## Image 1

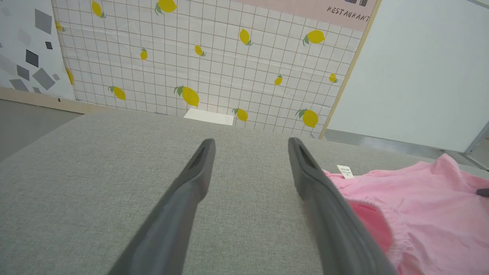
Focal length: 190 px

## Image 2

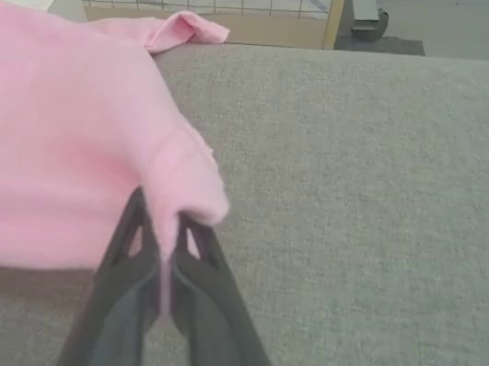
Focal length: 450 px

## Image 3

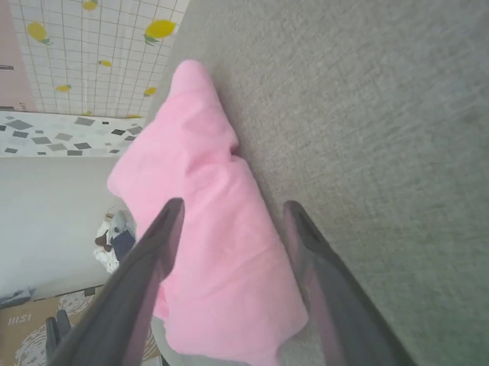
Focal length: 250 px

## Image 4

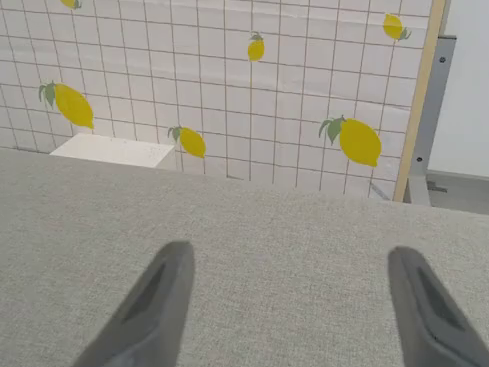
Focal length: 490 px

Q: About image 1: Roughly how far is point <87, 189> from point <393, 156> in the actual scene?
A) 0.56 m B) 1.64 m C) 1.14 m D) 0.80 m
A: A
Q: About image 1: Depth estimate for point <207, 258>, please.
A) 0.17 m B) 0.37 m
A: A
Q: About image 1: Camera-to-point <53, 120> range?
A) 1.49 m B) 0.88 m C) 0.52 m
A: B
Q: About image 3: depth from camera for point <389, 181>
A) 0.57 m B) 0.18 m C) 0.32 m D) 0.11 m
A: D
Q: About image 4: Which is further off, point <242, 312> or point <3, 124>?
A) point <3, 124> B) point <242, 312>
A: A
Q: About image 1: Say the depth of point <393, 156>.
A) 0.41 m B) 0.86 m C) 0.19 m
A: A
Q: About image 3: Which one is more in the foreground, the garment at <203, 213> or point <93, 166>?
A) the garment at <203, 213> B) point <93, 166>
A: A
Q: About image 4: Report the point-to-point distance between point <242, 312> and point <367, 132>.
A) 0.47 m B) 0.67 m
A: B
